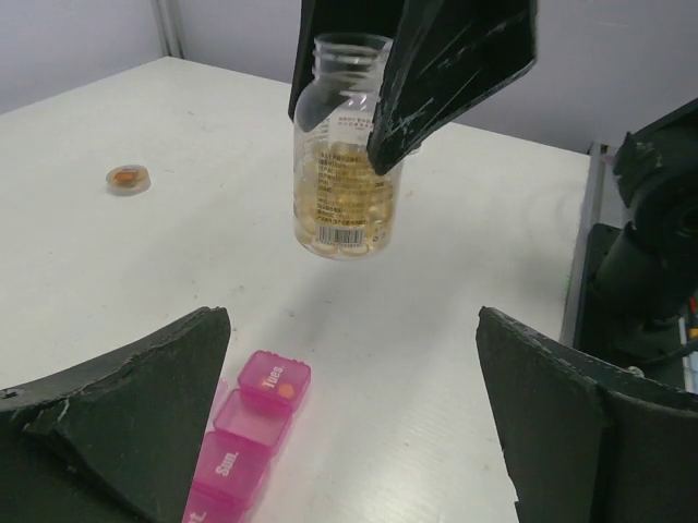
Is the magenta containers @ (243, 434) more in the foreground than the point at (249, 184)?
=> yes
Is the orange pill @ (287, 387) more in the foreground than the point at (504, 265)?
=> yes
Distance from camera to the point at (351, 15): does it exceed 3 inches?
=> yes
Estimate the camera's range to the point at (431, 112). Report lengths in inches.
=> 6.6 inches
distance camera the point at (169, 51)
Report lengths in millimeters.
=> 774 millimeters
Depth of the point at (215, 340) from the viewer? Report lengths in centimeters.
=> 13.8 centimeters
